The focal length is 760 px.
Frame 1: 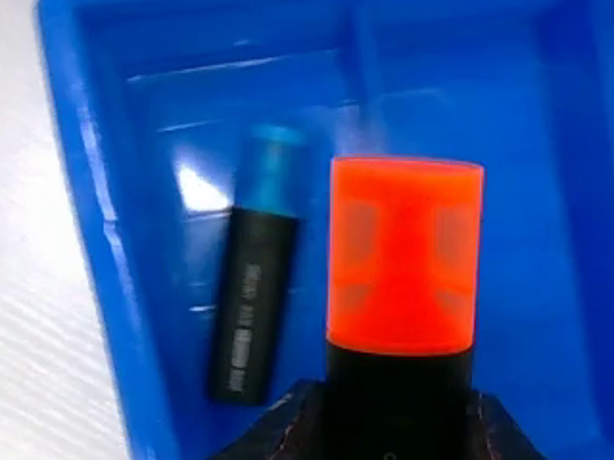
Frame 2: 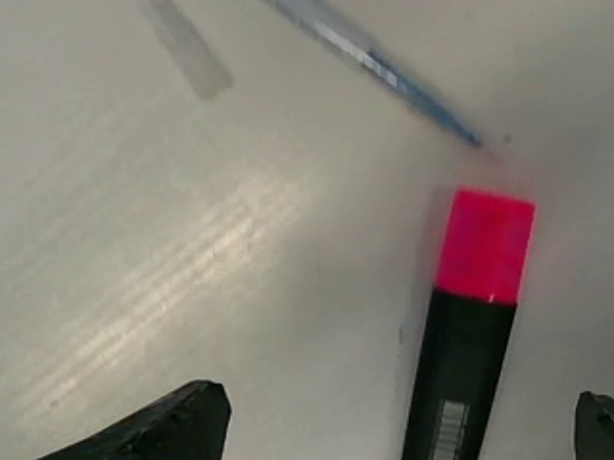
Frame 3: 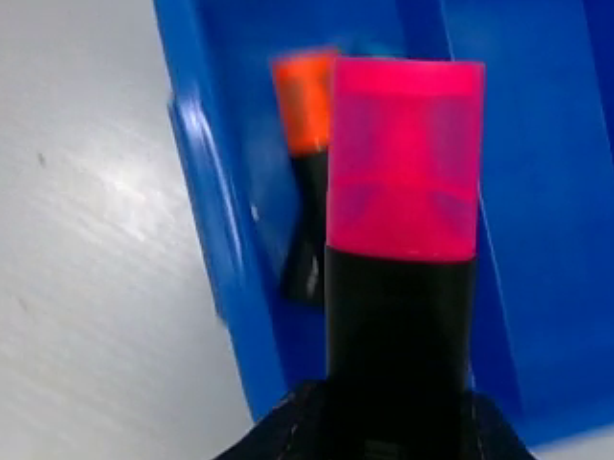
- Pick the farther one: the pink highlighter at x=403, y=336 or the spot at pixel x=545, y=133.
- The spot at pixel x=545, y=133
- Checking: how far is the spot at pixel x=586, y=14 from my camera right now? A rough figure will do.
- 33 centimeters
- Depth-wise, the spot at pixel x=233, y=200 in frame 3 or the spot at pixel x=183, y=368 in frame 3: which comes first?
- The spot at pixel x=233, y=200 in frame 3
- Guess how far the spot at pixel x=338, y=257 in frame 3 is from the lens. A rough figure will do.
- 13 centimeters
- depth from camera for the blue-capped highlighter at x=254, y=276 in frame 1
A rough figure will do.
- 28 centimeters
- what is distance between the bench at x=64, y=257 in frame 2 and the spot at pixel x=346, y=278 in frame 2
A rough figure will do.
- 9 centimeters
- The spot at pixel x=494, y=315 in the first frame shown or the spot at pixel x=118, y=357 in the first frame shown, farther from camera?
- The spot at pixel x=494, y=315 in the first frame shown
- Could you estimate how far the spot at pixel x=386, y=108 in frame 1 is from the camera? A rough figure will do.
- 31 centimeters
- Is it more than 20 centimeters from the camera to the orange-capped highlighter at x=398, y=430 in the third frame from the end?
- No
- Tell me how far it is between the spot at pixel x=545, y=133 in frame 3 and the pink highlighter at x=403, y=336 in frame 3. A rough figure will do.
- 22 centimeters
